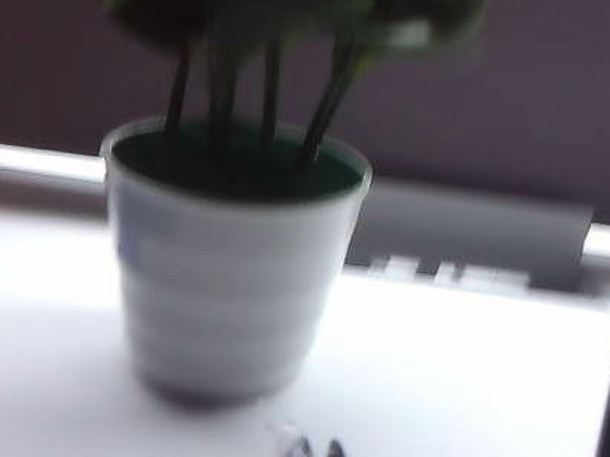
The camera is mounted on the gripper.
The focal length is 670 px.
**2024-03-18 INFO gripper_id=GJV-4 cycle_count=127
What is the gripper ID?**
GJV-4

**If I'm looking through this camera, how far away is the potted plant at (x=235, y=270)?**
About 0.373 meters.

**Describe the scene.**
A blurry close view shows a plant in a pale, ribbed pot on a bright white surface. Behind it are a dark purplish-grey background and a long grey shape along the back. A small, blurry object is partly visible at the bottom edge.

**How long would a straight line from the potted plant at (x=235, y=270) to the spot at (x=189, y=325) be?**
About 0.047 meters.

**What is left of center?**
It is a potted plant in a pale, ribbed pot.

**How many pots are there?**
One pot.

